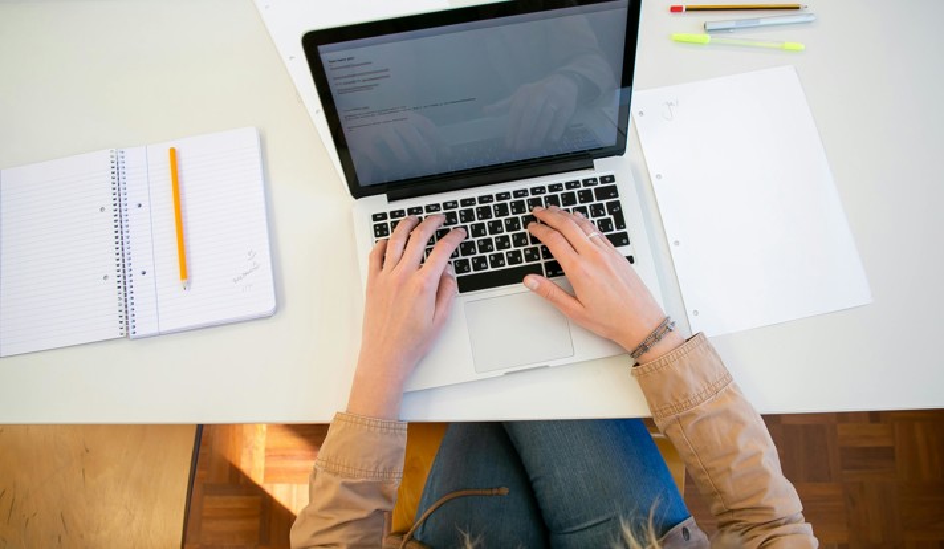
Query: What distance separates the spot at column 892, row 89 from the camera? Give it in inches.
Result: ~30.8in
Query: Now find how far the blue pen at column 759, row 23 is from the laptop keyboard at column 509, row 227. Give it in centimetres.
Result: ~40.1cm
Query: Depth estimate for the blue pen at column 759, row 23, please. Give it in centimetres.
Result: ~80.2cm
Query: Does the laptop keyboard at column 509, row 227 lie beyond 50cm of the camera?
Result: yes
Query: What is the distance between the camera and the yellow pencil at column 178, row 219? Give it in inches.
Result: ~29.7in
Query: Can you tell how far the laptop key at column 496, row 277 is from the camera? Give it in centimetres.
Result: ~72.2cm
